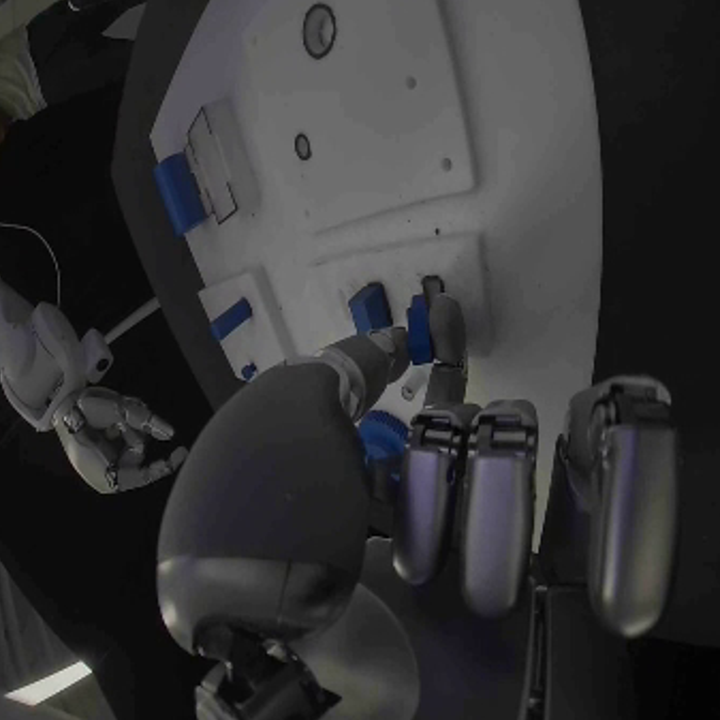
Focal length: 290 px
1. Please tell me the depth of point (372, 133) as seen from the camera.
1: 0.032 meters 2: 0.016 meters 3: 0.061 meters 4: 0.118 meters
4: 0.118 meters
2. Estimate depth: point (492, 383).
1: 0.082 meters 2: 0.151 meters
2: 0.151 meters
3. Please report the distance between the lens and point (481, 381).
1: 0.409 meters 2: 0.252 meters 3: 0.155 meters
3: 0.155 meters
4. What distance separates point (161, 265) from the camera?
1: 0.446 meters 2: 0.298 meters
1: 0.446 meters
